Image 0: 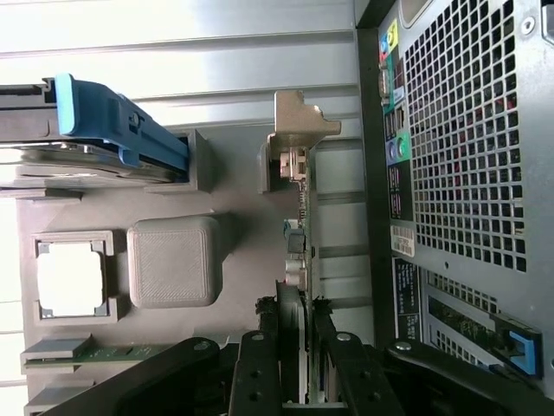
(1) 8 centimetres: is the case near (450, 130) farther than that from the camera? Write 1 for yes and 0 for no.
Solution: 1
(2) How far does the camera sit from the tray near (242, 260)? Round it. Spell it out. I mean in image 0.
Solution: Twenty-five centimetres.
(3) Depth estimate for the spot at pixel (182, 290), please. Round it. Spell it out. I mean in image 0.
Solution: Eleven centimetres.
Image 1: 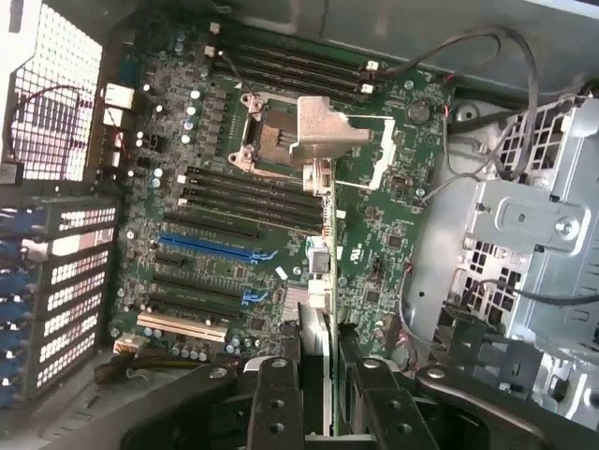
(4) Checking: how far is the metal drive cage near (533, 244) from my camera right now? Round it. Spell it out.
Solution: Twenty-eight centimetres.
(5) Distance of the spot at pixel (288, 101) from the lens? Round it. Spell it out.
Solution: Thirty-four centimetres.
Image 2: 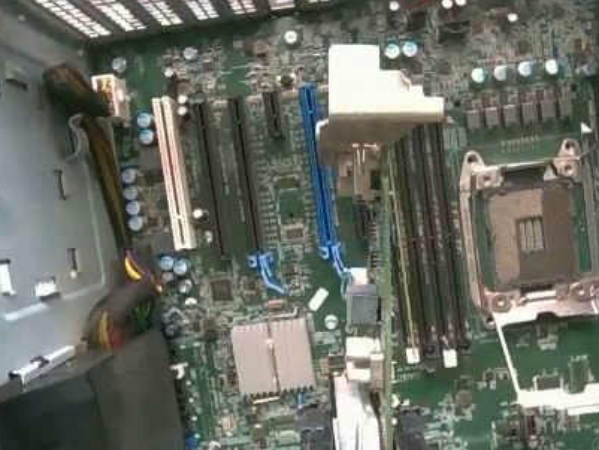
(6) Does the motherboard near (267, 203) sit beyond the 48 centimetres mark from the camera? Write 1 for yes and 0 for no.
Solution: 0
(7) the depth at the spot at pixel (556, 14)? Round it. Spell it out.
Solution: Thirty-three centimetres.
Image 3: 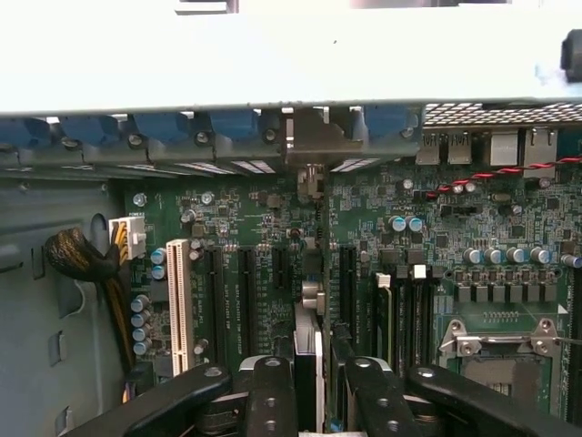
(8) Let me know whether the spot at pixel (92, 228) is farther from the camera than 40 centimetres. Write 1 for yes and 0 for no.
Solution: 0
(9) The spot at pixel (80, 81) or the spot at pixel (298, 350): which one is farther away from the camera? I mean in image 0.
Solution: The spot at pixel (298, 350).
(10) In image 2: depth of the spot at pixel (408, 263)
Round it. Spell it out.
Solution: Thirty-four centimetres.
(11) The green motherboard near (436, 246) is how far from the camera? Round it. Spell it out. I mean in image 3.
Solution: Twenty-two centimetres.
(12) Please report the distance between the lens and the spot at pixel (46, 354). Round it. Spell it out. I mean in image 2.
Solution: Twenty-five centimetres.
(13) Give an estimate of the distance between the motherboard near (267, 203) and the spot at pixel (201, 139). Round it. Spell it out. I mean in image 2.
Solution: Five centimetres.
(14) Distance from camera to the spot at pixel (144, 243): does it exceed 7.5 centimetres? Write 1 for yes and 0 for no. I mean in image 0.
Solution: 1
